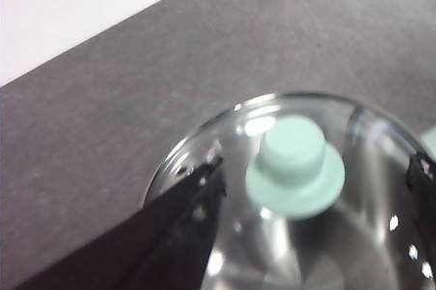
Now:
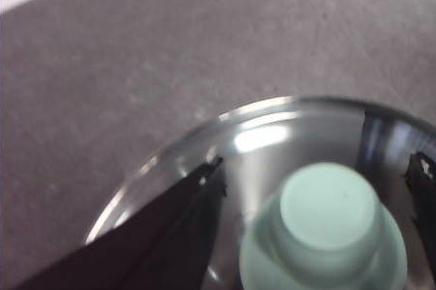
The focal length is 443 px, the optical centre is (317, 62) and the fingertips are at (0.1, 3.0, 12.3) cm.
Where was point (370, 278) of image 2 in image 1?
[321, 183]
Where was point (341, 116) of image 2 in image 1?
[316, 107]
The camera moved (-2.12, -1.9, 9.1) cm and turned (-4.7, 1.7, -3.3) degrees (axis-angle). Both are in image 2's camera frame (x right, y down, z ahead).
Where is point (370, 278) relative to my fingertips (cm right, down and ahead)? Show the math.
Same point in image 1: (321, 183)
Lens distortion: small
Without the rotation = (321, 183) rotated by (4.7, -1.7, 3.3) degrees = (302, 144)
Parallax in y = 144 − 278 = -134 px
Pixels from centre = 144 − 62 = 82 px
Depth = (focal length × move down − pixels from centre × move ahead) ÷ parallax = (443 × (-1.9) − 82 × 9.1) ÷ (-134) = (-841.7 − 746.2) ÷ (-134) = -1587.9 ÷ (-134) = 11.9 cm
Right of the camera = (x − centre x) × depth ÷ focal length = (370 − 317) × 11.9 ÷ 443 = 1.4 cm
Down from the camera = (y − centre y) × depth ÷ focal length = (278 − 62) × 11.9 ÷ 443 = 5.8 cm
From the fingertips = (right, down, depth) − fingertips = (1.4, 5.8, 11.9) − (0.1, 3.0, 12.3) = (1.3, 2.8, -0.4) cm
Between the fingers? no
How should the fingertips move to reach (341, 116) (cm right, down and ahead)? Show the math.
Same point in image 1: (316, 107)
Lens distortion: small
Without the rotation = (316, 107) rotated by (4.7, -1.7, 3.3) degrees = (301, 70)
Parallax in y = 70 − 116 = -46 px
Pixels from centre = 70 − 62 = 8 px
Depth = (focal length × move down − pixels from centre × move ahead) ÷ parallax = (443 × (-1.9) − 8 × 9.1) ÷ (-46) = (-841.7 − 72.8) ÷ (-46) = -914.5 ÷ (-46) = 19.9 cm
Right of the camera = (x − centre x) × depth ÷ focal length = (341 − 317) × 19.9 ÷ 443 = 1.1 cm
Down from the camera = (y − centre y) × depth ÷ focal length = (116 − 62) × 19.9 ÷ 443 = 2.4 cm
From the fingertips = (right, down, depth) − fingertips = (1.1, 2.4, 19.9) − (0.1, 3.0, 12.3) = (1.0, -0.6, 7.6) cm
Between the fingers? no
